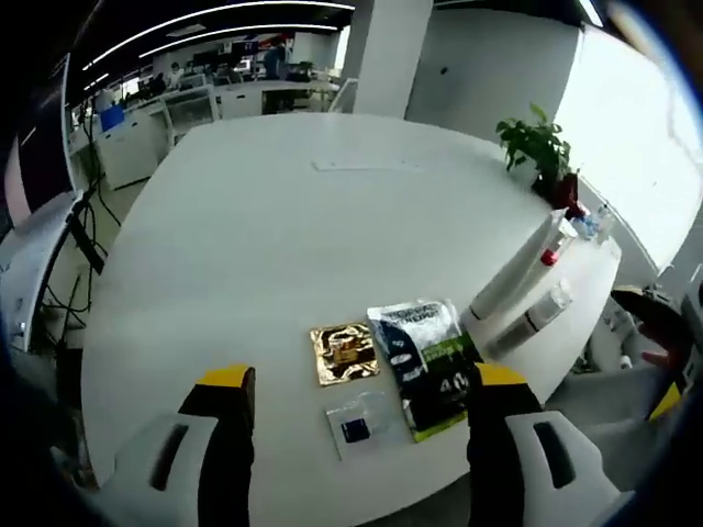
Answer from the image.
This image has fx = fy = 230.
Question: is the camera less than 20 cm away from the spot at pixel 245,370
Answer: Yep

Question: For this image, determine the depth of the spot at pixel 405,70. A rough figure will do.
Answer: 207 cm

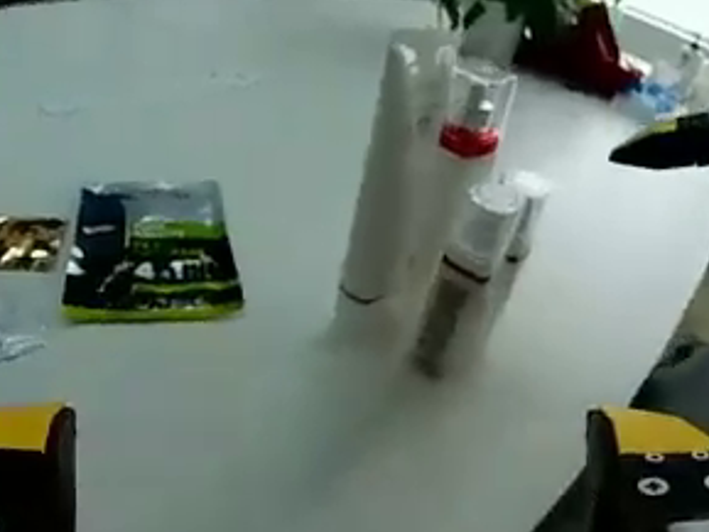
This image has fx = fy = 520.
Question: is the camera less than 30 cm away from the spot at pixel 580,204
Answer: Nope

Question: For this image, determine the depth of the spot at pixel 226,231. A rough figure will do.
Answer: 38 cm

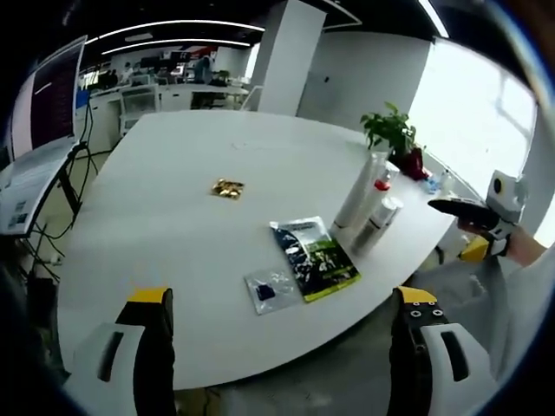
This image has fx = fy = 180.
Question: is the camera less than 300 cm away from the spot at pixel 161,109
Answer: Yep

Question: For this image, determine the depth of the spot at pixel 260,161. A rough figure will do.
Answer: 53 cm

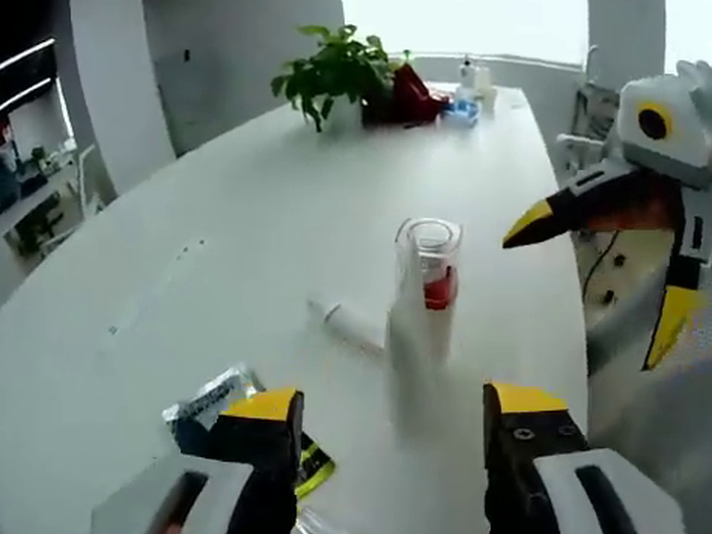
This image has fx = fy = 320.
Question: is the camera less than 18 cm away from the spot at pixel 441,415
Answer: Nope

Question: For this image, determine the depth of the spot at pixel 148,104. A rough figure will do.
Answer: 210 cm

